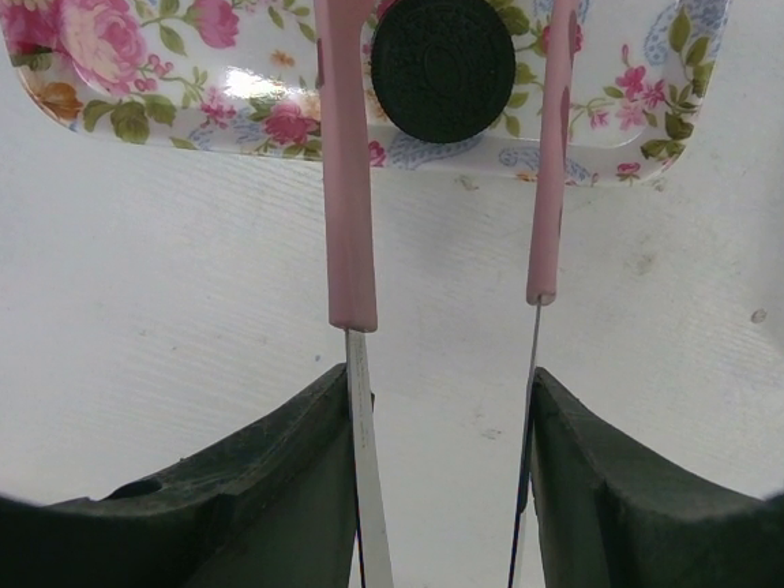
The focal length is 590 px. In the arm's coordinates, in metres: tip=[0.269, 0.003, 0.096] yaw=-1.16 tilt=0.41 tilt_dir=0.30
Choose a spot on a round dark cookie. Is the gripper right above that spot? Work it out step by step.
Round dark cookie: pixel (443, 63)
Spot straight below the gripper: (441, 245)
Offset right in the image ~ 0.001 m
Offset up in the image ~ 0.067 m
Image right, in the arm's axes = (cos(yaw), sin(yaw)) = (cos(-1.16), sin(-1.16)) = (0.399, -0.917)
Image up, in the arm's axes = (-sin(yaw), cos(yaw)) = (0.917, 0.399)
Move = offset right * image right + offset up * image up = 0.001 * (0.399, -0.917) + 0.067 * (0.917, 0.399) = (0.062, 0.026) m
New position = tip + move = (0.269, 0.003) + (0.062, 0.026) = (0.331, 0.029) m
Distance to move = sqrt(0.062**2 + 0.026**2) = 0.067 m
Lined up (within 0.02 m)? 0.067 >= 0.02, so no
